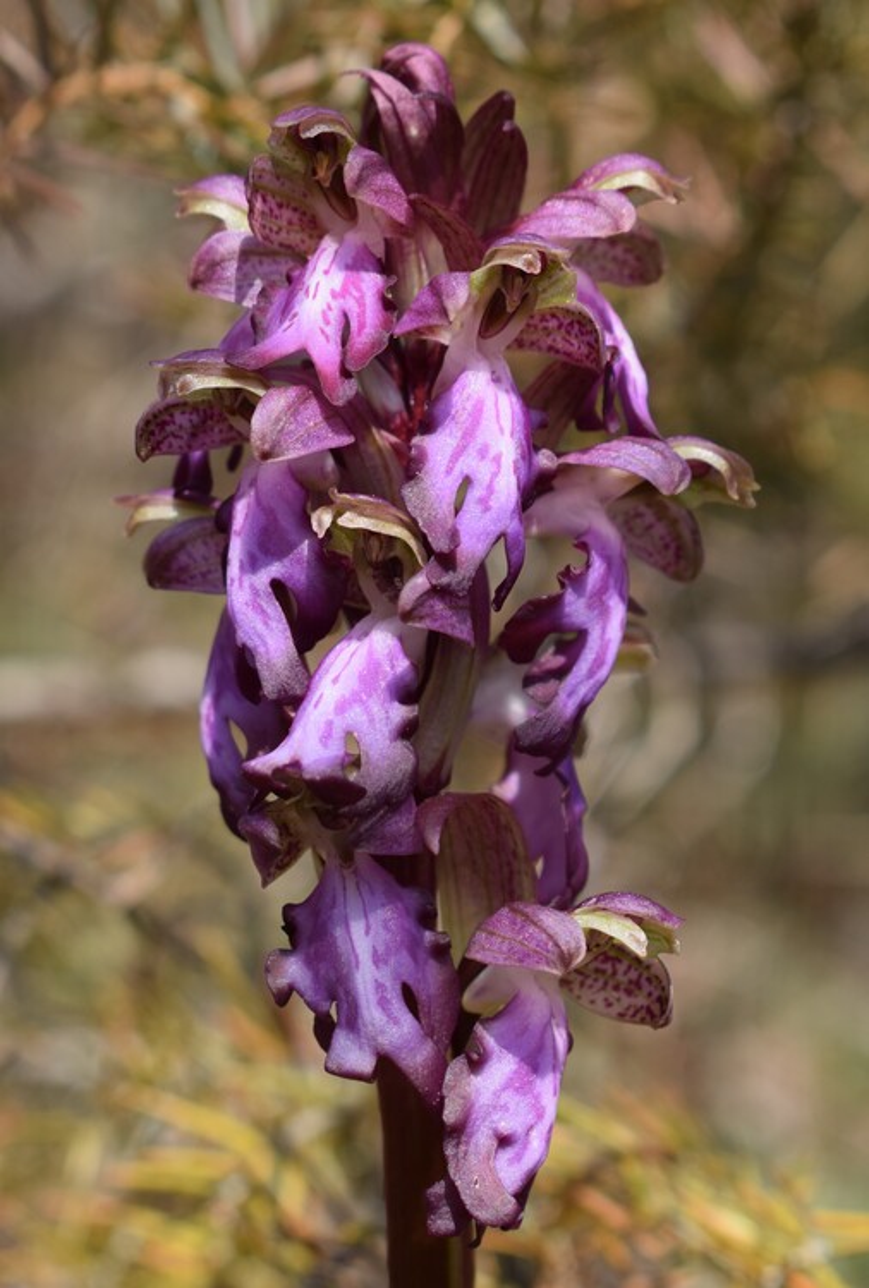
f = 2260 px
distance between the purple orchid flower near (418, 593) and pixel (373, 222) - 4.0 cm.
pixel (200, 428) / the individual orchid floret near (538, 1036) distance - 6.9 cm.
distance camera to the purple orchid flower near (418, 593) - 20.4 cm.
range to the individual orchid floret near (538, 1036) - 21.2 cm.
